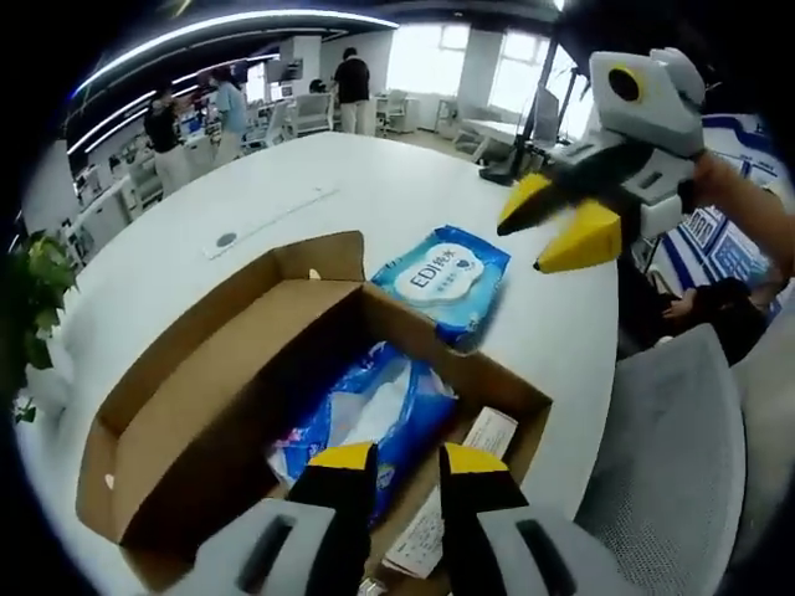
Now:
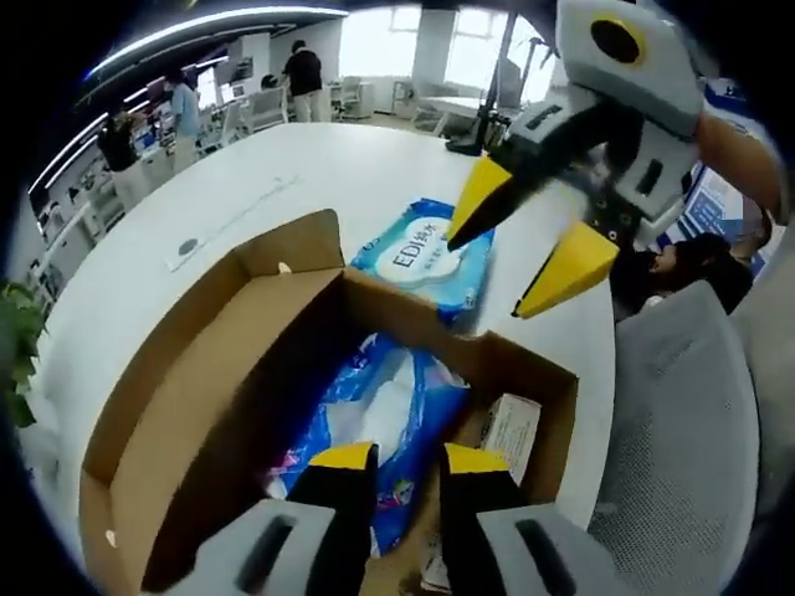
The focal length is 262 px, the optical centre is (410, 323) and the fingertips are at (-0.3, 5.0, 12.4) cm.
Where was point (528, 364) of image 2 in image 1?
[512, 385]
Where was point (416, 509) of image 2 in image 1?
[396, 497]
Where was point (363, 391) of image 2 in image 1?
[365, 388]
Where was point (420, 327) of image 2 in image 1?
[424, 341]
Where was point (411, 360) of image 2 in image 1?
[409, 368]
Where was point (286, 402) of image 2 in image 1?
[297, 388]
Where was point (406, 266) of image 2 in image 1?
[421, 286]
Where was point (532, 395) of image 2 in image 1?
[510, 412]
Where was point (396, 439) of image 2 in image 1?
[386, 431]
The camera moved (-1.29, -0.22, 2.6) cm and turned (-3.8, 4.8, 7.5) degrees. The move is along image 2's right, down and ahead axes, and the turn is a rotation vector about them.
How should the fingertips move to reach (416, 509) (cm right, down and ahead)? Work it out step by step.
Same point in image 1: (396, 497)
Lens distortion: too large to triangulate
Depth: about 14.6 cm
Right of the camera: about 0.4 cm
Down from the camera: about 12.7 cm
Offset = (right, down, depth) - fingertips = (0.4, 12.7, 14.6) - (-0.3, 5.0, 12.4) = (0.7, 7.7, 2.2) cm
Is that point where the fingertips would close? no
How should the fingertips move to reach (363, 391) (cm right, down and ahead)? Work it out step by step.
Same point in image 1: (365, 388)
Lens distortion: small
With the camera's turn undone = (365, 388) rotated by (3.8, -4.8, -7.5) degrees = (351, 378)
Parallax in y = 378 - 391 = -13 px
Pixels from centre = 378 - 323 = 55 px
Depth = (focal length * move down - pixels from centre * move ahead) / parallax = (262 * (-0.22) - 55 * 2.6) / (-13) = (-57.64 - 143) / (-13) = -200.64 / (-13) = 15.4 cm
Right of the camera: about -2.9 cm
Down from the camera: about 4.2 cm
Offset = (right, down, depth) - fingertips = (-2.9, 4.2, 15.4) - (-0.3, 5.0, 12.4) = (-2.6, -0.8, 3.0) cm
Is that point where the fingertips would close? no
